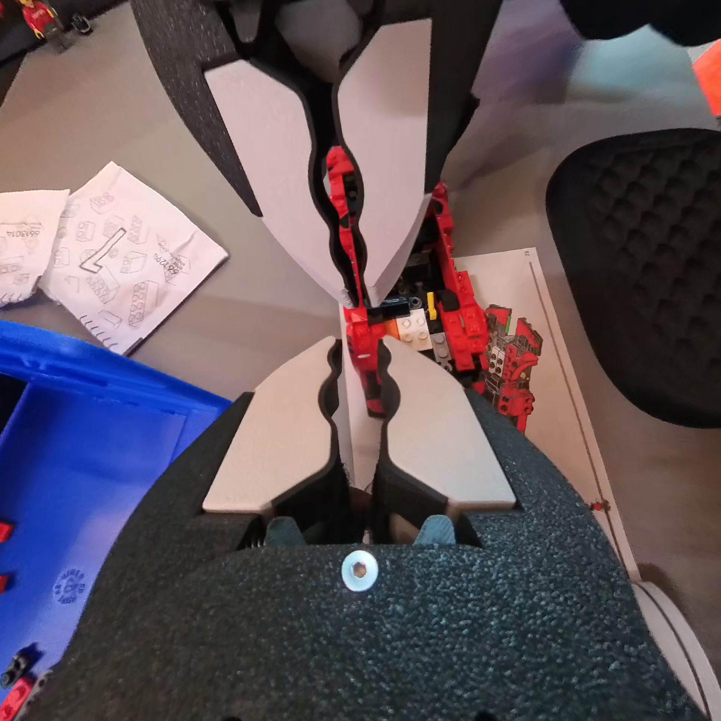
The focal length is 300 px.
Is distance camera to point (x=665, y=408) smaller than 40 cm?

Yes

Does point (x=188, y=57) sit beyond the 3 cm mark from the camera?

Yes

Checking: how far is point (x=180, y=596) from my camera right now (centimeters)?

Somewhere near 4.7 cm.

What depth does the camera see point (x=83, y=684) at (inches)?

1.6 in from the camera.

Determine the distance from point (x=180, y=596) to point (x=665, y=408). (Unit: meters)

Close to 0.211 m.

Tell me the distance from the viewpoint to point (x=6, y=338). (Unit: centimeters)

I'd estimate 8.1 cm.

